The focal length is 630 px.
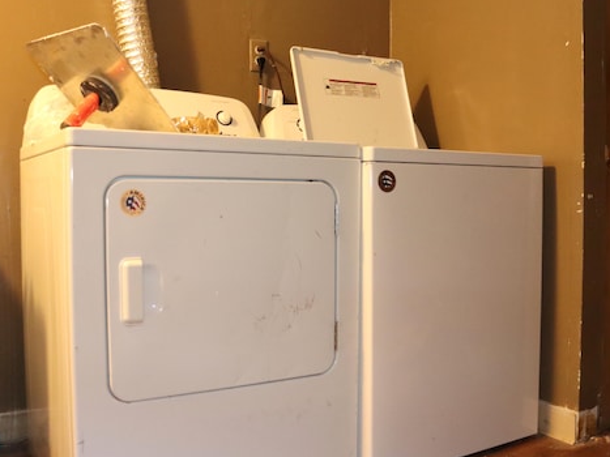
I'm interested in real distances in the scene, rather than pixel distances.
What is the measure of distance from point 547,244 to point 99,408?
4.56 ft

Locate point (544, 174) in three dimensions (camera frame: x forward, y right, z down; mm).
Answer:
(1948, 751, -170)

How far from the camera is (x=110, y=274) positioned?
129cm

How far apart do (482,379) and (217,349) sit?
0.81 m

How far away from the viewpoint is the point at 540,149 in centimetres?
194

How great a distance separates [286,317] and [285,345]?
0.06 meters

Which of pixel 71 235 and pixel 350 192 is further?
pixel 350 192

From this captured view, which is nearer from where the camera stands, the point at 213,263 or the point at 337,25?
the point at 213,263

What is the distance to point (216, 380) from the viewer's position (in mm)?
1399

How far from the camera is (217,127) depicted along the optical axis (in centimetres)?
179

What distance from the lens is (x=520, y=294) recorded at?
72.5 inches

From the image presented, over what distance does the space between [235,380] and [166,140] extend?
1.82ft

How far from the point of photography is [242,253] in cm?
143

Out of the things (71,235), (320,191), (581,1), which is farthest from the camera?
(581,1)

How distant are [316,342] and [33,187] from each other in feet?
2.61

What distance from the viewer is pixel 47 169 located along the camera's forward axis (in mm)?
1419

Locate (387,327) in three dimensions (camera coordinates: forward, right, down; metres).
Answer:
(1.59, 0.21, 0.25)

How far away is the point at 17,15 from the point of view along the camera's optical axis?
187cm

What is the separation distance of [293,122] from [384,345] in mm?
793

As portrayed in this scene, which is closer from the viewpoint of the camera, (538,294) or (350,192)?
(350,192)

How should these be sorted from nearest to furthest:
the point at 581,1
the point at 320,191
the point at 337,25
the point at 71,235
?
the point at 71,235, the point at 320,191, the point at 581,1, the point at 337,25

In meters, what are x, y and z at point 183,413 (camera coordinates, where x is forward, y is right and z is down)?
(1.37, -0.26, 0.40)

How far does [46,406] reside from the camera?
152 cm
